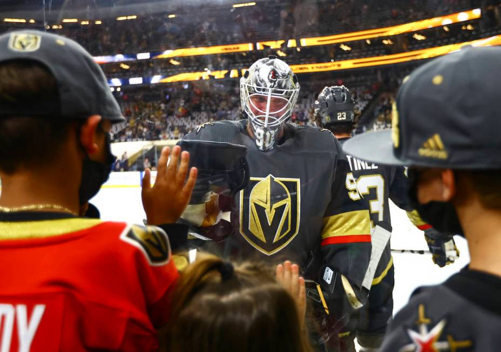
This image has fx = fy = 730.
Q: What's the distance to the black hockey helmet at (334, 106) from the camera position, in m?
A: It's 3.488 meters away.
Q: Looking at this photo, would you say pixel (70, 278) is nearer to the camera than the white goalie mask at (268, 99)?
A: yep
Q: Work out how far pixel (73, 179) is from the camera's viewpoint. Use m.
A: It's roughly 1.849 meters from the lens.
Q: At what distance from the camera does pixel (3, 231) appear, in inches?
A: Roughly 70.4 inches from the viewpoint.
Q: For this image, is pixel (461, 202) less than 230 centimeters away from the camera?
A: yep
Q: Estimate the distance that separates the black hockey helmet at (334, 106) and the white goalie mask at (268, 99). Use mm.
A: Around 901 millimeters, point to point.
